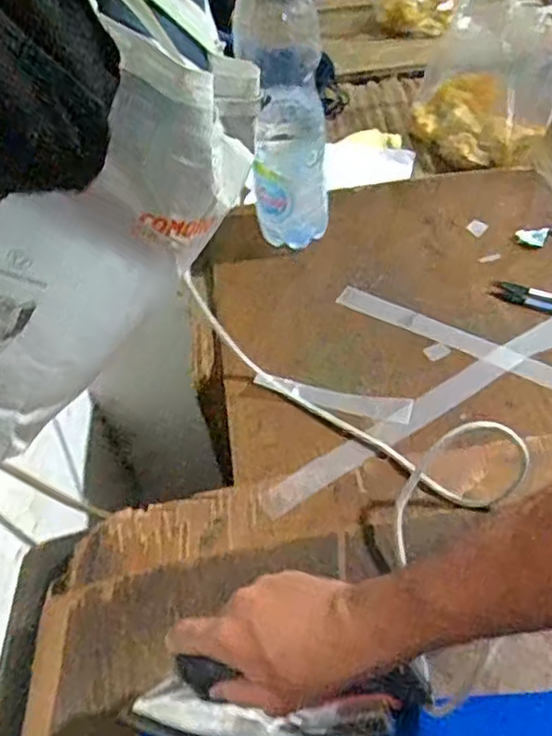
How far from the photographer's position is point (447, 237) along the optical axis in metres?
0.844

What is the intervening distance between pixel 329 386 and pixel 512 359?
7.68 inches

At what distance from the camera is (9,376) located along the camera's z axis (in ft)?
1.353

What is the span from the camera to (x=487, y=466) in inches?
25.02

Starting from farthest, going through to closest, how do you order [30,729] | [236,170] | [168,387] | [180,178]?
[168,387]
[30,729]
[236,170]
[180,178]

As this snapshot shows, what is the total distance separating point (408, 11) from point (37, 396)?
1.076 m

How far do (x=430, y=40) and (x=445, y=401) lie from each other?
31.52 inches

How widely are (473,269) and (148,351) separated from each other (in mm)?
417

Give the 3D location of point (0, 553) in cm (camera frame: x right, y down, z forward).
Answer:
(-26.2, 17.6, 67.8)

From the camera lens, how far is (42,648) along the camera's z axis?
598 millimetres

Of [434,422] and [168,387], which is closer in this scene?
[434,422]

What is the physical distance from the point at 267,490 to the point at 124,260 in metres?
0.328

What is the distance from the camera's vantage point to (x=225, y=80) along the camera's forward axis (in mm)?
378

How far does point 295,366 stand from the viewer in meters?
0.741

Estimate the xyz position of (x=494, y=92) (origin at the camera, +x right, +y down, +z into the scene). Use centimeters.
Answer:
(30.6, -38.7, 95.5)

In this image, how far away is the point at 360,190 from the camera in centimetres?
91.3

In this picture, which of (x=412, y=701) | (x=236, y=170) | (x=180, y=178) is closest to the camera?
(x=180, y=178)

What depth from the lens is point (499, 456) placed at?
0.637 metres

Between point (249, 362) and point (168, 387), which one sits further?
point (168, 387)

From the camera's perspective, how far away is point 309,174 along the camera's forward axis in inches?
30.69

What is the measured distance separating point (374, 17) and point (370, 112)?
0.302 meters

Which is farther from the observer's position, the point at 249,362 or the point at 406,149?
the point at 406,149

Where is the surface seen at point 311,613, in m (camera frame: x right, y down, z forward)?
(0.022, 0.152, 0.427)
